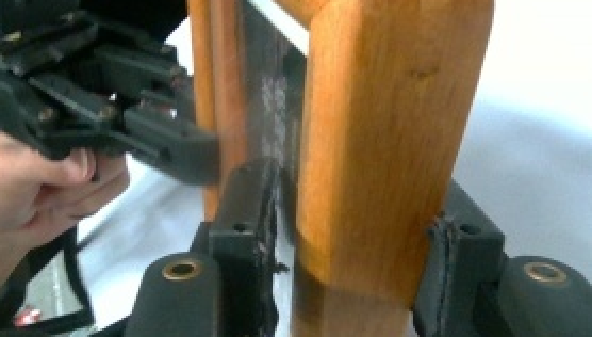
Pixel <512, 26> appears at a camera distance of 228 mm.
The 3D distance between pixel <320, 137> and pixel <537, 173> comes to 142 mm.
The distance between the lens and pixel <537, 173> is 178 mm.
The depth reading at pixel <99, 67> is 221 mm.
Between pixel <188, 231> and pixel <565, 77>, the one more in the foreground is pixel <565, 77>.
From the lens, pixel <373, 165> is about 70 mm away.
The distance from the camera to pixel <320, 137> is 68 mm.
